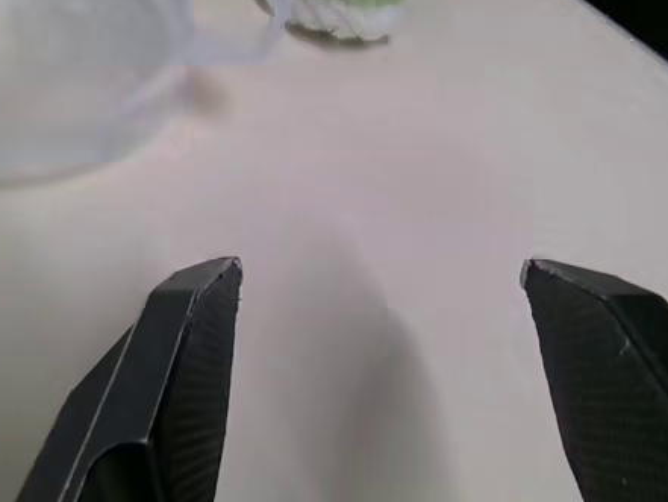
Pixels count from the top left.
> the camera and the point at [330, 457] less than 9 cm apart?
no
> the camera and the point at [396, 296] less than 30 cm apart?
yes
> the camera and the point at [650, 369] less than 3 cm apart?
no
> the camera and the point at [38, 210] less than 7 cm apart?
no
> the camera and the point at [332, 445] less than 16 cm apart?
yes
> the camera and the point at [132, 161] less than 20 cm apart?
yes
